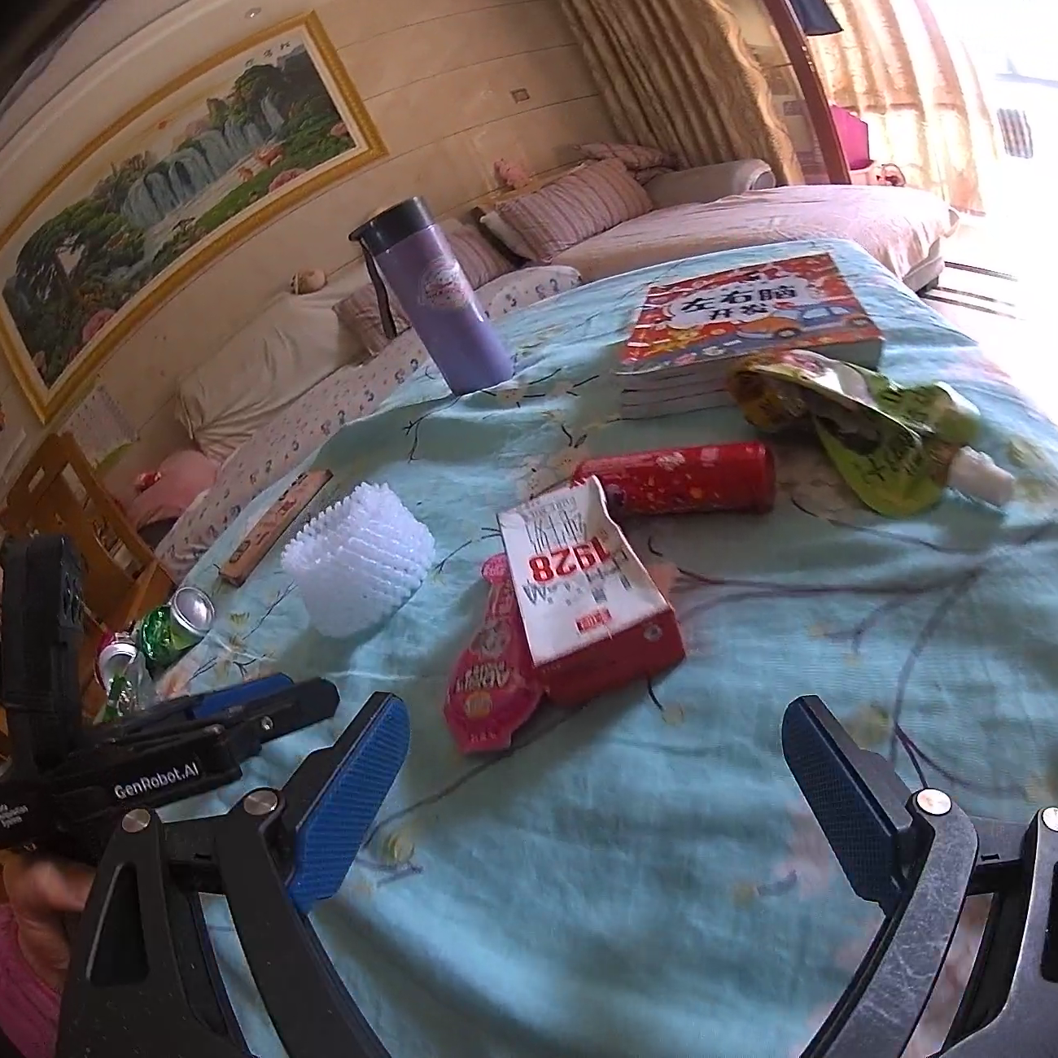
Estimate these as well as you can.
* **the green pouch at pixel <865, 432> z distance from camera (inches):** 7
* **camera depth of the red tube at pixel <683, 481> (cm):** 21
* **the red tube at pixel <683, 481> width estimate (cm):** 3
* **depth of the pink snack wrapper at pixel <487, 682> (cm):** 18
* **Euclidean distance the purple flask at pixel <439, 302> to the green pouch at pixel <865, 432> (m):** 0.35
